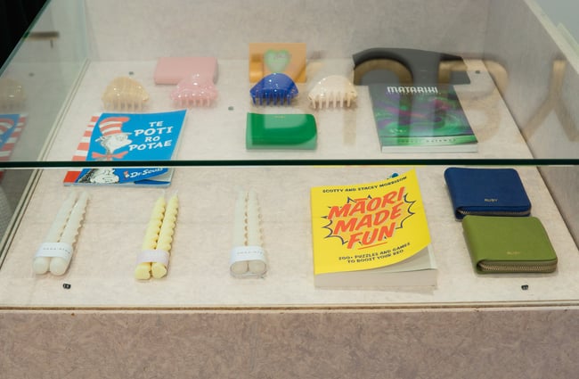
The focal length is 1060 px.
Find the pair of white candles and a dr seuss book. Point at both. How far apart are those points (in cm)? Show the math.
Pair of white candles: at (247, 237), depth: about 158.2 cm
Dr seuss book: at (127, 148), depth: about 139.8 cm
Gap across the image: about 19.6 cm
Depth gap = 158.2 - 139.8 = 18.4 cm
Total distance = sqrt(gap across the image^2 + depth gap^2) = sqrt(19.6^2 + 18.4^2) = 26.9 cm
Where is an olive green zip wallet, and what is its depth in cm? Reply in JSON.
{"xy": [509, 244], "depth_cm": 154.3}
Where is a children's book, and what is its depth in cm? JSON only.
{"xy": [371, 235], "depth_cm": 157.6}
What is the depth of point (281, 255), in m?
1.580
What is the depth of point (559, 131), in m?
1.409
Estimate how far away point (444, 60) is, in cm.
159.9
